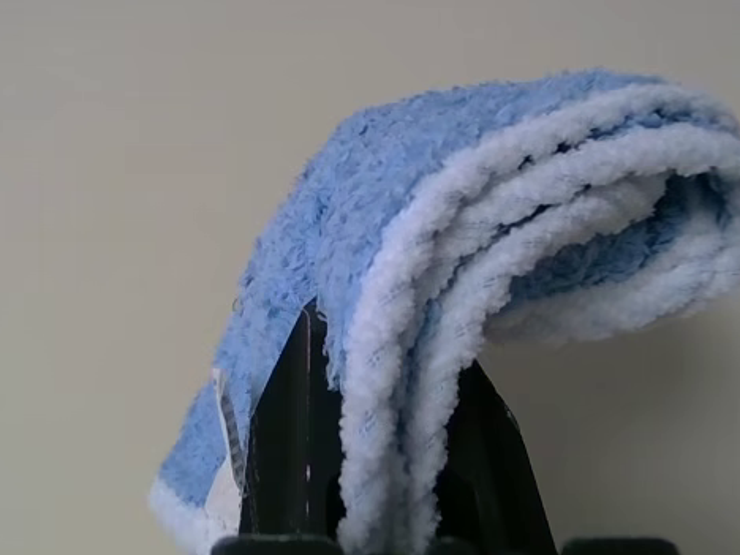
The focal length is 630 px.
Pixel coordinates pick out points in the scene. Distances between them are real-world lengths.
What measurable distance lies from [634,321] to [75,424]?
25.2 centimetres

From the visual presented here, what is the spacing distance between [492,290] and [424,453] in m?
0.025

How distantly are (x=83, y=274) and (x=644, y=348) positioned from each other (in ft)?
0.911

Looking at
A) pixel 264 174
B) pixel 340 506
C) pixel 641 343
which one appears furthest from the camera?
pixel 264 174

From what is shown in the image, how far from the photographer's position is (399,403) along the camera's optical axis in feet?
0.288

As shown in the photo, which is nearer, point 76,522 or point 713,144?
point 713,144

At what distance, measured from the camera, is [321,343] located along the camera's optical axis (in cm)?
9.6

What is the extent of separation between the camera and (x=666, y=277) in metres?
0.109

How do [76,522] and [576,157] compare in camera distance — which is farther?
[76,522]

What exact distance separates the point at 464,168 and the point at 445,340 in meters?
0.024

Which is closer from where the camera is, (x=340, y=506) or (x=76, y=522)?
(x=340, y=506)

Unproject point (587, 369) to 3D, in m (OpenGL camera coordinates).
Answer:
(0.082, -0.035, -0.242)

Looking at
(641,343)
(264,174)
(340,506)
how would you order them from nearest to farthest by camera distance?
(340,506), (641,343), (264,174)

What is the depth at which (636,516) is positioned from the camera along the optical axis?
0.210 metres

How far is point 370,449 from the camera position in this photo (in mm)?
82

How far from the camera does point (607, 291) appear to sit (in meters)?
0.111

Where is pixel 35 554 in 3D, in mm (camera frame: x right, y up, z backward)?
(-136, -113, -243)

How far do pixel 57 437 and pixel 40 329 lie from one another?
0.227 feet

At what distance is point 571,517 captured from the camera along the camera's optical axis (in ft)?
0.699

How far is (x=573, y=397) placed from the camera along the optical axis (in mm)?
237

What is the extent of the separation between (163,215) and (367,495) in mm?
294

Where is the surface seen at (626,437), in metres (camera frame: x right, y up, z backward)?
(0.089, -0.056, -0.225)

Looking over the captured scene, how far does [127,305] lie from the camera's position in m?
0.311
